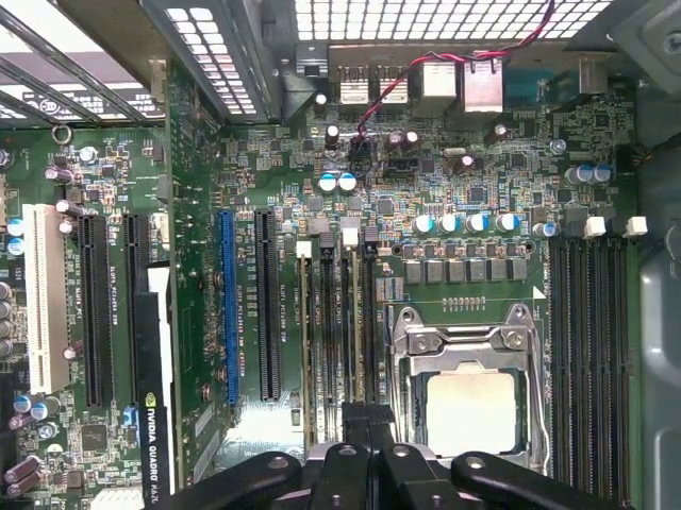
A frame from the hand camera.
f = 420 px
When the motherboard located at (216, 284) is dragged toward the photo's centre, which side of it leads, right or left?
right

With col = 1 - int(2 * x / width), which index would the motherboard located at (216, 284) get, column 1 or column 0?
column 1

